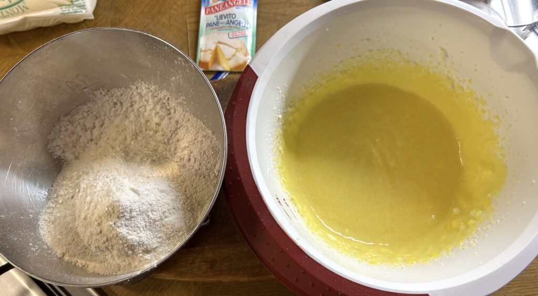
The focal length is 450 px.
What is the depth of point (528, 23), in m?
0.491
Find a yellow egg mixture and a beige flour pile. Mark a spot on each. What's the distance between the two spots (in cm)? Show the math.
Yellow egg mixture: at (390, 160), depth ≈ 50.2 cm
Beige flour pile: at (128, 179), depth ≈ 42.0 cm
Gap in the image plane ≈ 26.5 cm
Depth gap = 50.2 - 42.0 = 8.2 cm
Distance = √(gap in the image plane² + depth gap²) = √(26.5² + 8.2²) = 27.7 cm
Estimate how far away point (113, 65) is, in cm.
45.3
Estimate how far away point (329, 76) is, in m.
0.511
